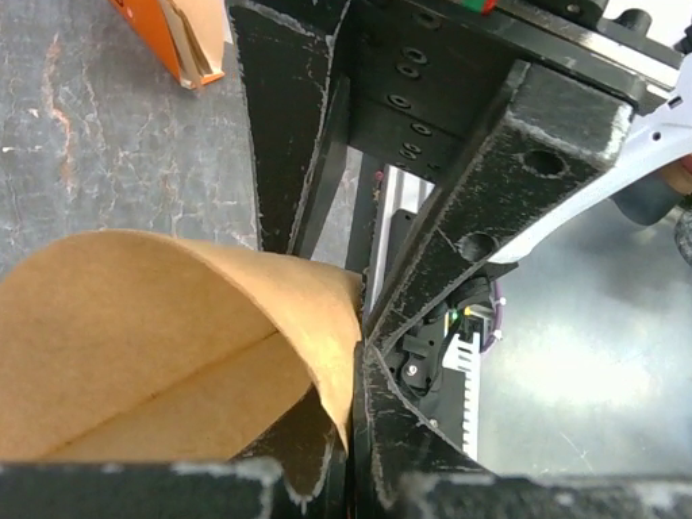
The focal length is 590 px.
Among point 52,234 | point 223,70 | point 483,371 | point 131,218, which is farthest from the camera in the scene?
point 223,70

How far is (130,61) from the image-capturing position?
0.61m

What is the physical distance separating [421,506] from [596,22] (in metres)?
0.10

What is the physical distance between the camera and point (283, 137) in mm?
131

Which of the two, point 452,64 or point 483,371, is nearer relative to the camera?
point 452,64

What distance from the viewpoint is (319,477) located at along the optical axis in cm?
6.9

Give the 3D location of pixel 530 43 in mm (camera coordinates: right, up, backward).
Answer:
(32, 37, -102)

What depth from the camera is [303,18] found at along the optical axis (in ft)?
0.34

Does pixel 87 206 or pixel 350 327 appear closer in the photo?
pixel 350 327

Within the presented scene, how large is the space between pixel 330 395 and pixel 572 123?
2.47 inches

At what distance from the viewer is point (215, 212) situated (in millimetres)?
570

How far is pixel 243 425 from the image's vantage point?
0.490ft

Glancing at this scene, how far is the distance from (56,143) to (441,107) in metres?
0.50

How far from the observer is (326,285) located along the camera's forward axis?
0.465ft

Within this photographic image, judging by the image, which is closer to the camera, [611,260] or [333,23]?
[333,23]

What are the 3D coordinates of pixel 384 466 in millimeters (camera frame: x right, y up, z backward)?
(5, -26, -73)

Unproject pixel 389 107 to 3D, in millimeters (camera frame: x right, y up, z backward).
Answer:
(11, 37, -145)

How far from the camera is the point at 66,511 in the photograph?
32 mm

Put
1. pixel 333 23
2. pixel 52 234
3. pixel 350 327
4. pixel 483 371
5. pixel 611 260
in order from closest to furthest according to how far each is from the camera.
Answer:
pixel 333 23 → pixel 350 327 → pixel 52 234 → pixel 483 371 → pixel 611 260

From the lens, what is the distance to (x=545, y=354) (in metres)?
0.65

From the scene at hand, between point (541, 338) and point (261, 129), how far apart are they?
589 mm

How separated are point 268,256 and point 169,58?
54.7 cm

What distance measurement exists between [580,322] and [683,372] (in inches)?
6.47
